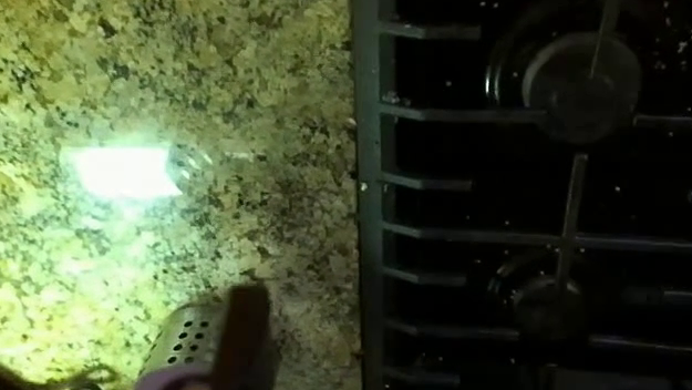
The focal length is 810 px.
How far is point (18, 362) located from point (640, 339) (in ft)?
2.08

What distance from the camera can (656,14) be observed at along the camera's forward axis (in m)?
0.55

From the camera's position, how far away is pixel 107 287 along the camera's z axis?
781 millimetres

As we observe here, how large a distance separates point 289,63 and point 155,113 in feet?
0.41

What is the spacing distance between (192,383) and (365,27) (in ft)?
1.57

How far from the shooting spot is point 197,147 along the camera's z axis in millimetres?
673

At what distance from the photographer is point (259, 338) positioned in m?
0.14

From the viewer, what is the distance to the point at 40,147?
2.313 feet

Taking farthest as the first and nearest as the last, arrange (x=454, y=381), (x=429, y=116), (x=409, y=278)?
(x=454, y=381), (x=409, y=278), (x=429, y=116)

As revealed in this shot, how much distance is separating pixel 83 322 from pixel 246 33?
375 mm

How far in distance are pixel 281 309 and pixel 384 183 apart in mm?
193

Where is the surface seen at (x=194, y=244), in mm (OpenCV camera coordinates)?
(-137, 45, 730)

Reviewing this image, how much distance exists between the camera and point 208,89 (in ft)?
2.10

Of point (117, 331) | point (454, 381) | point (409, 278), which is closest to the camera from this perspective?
point (409, 278)

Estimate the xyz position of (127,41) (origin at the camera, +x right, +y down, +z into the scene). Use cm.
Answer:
(-16.8, -11.7, 63.2)

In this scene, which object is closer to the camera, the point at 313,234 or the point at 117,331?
the point at 313,234

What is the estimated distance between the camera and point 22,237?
2.521 feet

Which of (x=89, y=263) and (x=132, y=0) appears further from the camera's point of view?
(x=89, y=263)

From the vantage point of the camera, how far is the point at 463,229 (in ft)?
2.08

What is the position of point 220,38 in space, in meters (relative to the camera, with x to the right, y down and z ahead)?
(-0.093, -0.116, 0.614)

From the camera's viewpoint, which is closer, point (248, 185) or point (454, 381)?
point (248, 185)

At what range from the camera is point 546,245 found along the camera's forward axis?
632 millimetres

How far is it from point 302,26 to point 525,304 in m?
0.29
